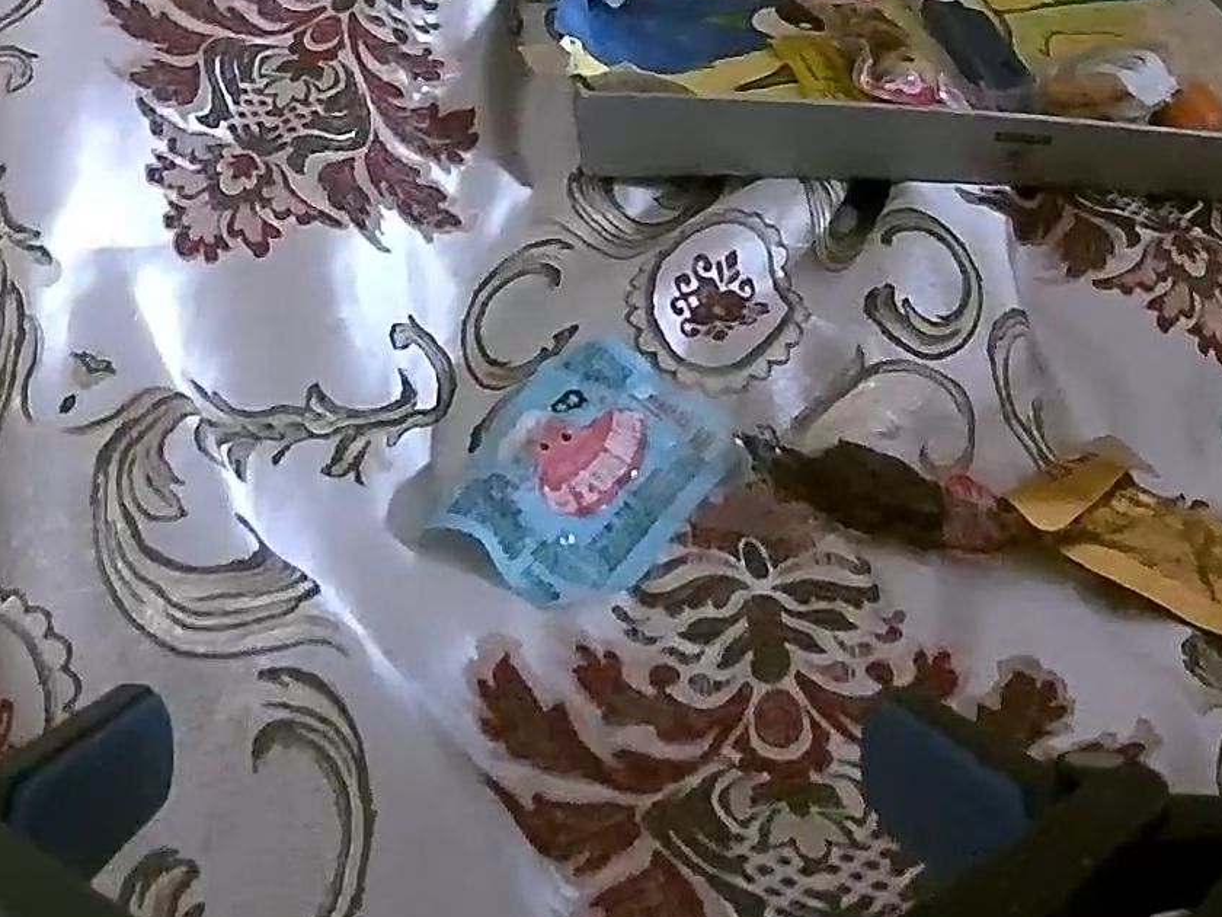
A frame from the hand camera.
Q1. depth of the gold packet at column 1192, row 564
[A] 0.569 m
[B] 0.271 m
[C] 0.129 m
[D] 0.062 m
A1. B

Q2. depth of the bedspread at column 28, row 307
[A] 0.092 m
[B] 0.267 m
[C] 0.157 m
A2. B

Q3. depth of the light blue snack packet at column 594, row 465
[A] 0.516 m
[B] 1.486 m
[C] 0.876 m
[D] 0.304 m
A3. D

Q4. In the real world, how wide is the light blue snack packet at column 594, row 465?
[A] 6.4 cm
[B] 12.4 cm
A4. A

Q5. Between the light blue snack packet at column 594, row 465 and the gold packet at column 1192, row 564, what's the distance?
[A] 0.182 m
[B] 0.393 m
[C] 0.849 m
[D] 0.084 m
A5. A

